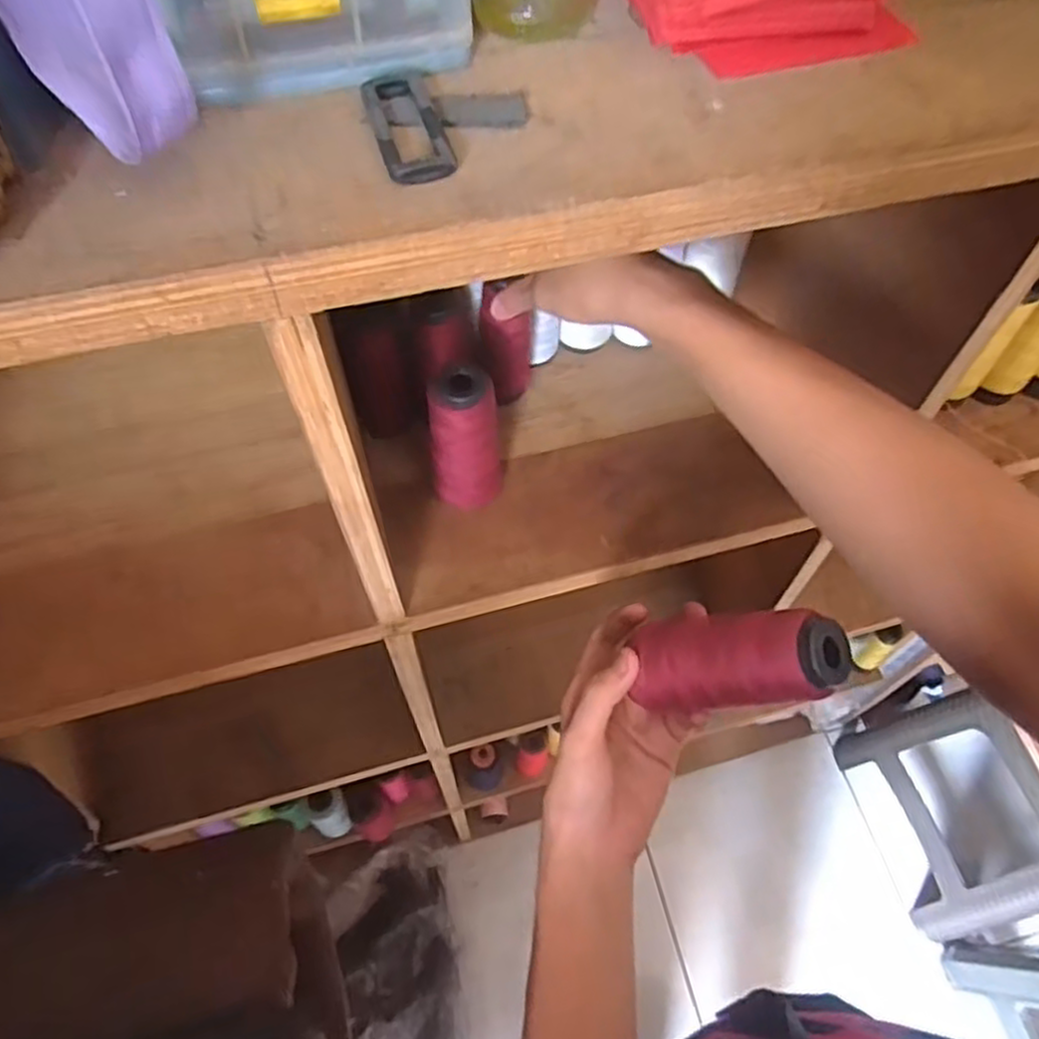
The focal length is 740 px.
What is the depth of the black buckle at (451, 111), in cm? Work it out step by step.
Endpoints: (366, 116), (530, 116)
Actual size ~ 5.9 cm
Size in pixels = 530 - 366 = 164 px
Distance = focal length * actual size / size in pixels = 740 * 5.9 / 164 = 26.6 cm
